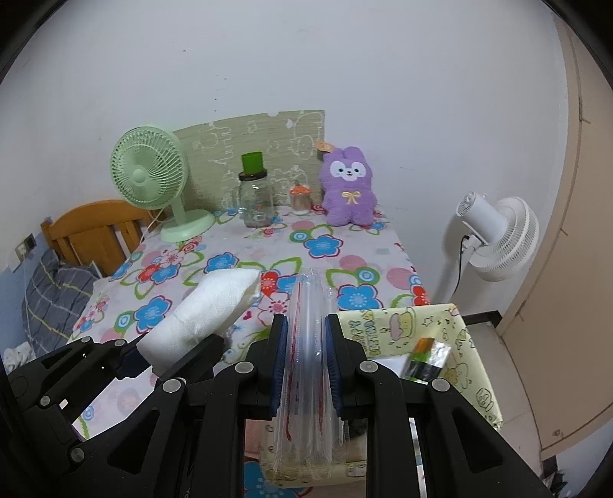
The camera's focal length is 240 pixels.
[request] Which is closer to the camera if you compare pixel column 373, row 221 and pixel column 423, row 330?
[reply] pixel column 423, row 330
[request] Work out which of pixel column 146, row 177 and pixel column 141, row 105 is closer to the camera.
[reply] pixel column 146, row 177
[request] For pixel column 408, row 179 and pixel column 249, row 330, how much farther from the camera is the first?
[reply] 30.6 cm
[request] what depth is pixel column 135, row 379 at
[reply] 25.6 cm
